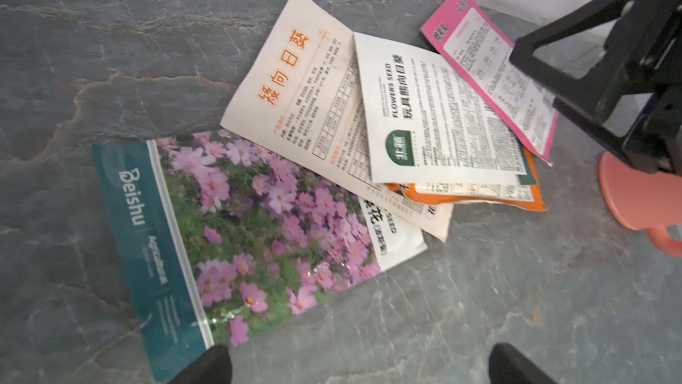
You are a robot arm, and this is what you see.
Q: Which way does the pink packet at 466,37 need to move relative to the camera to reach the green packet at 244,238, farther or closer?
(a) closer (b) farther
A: (a)
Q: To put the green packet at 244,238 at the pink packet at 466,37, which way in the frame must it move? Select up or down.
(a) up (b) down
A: (a)
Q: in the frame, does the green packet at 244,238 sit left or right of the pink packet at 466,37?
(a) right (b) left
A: (b)
